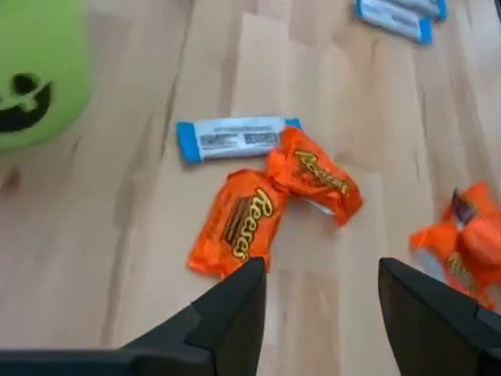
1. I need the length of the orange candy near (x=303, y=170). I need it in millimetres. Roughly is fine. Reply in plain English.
From one end to the other, the orange candy near (x=303, y=170) is roughly 75 millimeters.
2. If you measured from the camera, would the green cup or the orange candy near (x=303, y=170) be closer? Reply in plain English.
Of the orange candy near (x=303, y=170) and the green cup, the one nearer the lens is the green cup.
